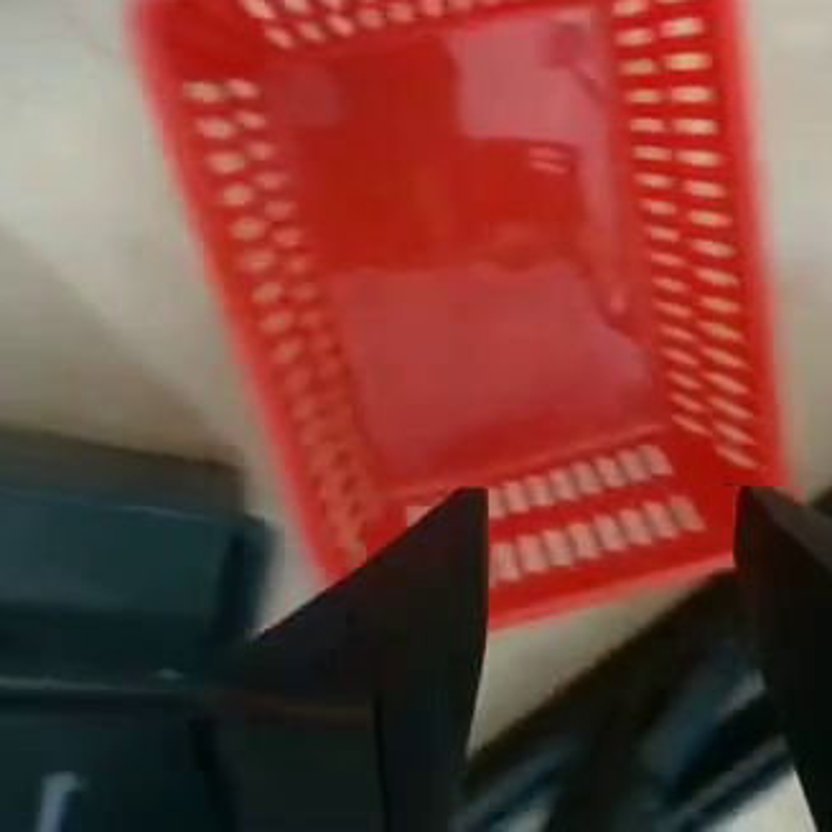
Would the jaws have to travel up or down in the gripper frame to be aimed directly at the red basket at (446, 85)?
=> Up.
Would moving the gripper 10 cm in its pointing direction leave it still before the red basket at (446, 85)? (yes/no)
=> Yes.
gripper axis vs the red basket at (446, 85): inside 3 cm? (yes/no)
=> No.
